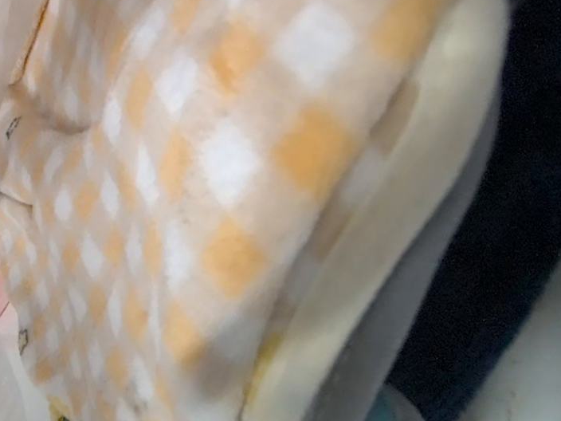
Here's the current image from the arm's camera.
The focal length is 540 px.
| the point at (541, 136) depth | 12 cm |
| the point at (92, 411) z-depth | 19 cm |
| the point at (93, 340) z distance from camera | 17 cm |
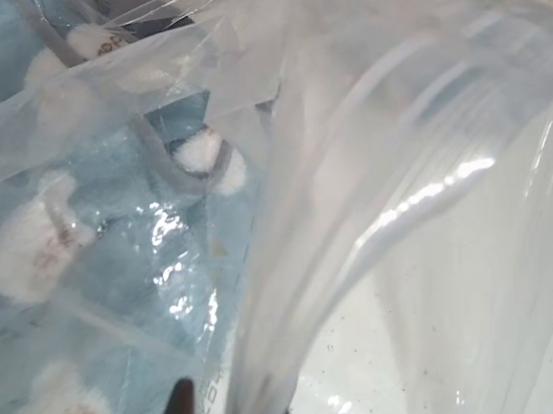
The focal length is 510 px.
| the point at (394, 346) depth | 34 cm |
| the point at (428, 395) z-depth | 33 cm |
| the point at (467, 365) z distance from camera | 34 cm |
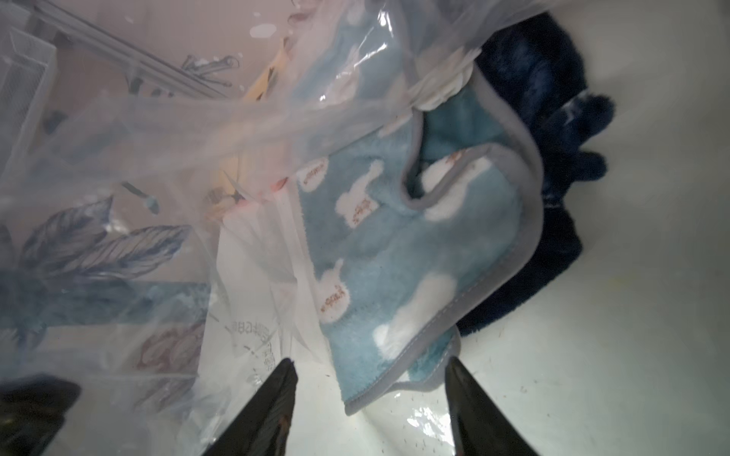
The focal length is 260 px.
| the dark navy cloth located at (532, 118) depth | 16 cm |
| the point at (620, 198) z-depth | 15 cm |
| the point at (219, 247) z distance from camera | 60 cm |
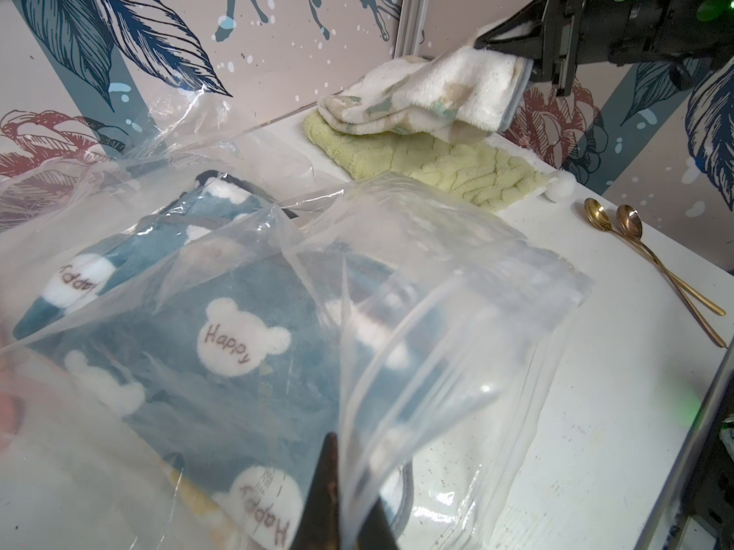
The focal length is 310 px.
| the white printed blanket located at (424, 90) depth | 39 cm |
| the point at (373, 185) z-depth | 46 cm |
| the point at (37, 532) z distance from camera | 23 cm |
